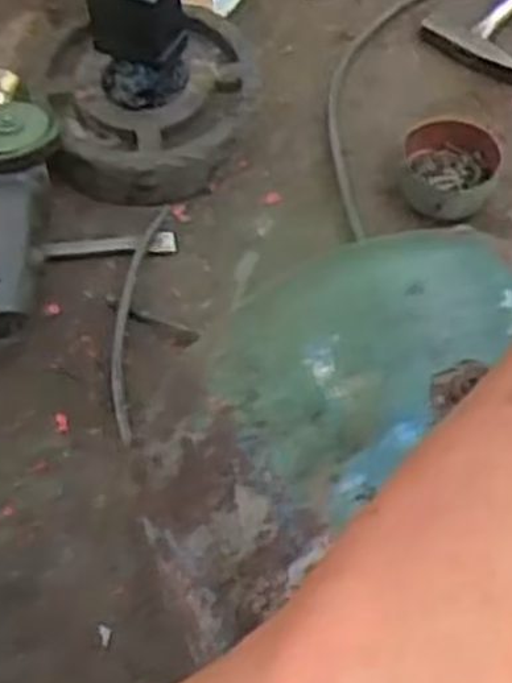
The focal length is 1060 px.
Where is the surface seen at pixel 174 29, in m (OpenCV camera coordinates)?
(-0.092, -0.350, 1.230)

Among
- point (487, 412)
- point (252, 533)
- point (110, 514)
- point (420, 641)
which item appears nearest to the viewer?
point (420, 641)

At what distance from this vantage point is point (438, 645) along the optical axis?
15.4 cm

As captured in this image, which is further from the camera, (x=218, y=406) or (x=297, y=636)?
(x=218, y=406)

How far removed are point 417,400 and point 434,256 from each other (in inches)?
2.18

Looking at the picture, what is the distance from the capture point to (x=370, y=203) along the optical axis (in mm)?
1187

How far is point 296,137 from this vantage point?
124.6cm

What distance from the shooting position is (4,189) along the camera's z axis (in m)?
1.104

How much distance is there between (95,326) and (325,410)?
0.830 meters

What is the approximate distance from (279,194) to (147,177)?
0.148 metres

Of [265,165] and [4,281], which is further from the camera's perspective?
[265,165]

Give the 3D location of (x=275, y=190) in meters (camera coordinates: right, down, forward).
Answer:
(0.021, -0.167, 1.197)

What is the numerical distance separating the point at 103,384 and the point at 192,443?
0.760 m

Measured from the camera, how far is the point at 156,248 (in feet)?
3.813

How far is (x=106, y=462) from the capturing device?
1.015 metres

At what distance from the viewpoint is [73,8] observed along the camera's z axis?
1376 mm

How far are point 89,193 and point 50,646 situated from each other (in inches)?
19.52

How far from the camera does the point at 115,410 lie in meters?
1.047

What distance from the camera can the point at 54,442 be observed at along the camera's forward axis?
101.9 centimetres

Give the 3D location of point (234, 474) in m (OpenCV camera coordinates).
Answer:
(-0.006, 0.038, 0.300)

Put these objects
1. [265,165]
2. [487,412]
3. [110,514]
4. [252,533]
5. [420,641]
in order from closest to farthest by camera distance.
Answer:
[420,641] → [487,412] → [252,533] → [110,514] → [265,165]

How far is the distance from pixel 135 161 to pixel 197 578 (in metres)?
0.903

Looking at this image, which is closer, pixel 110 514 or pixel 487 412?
pixel 487 412
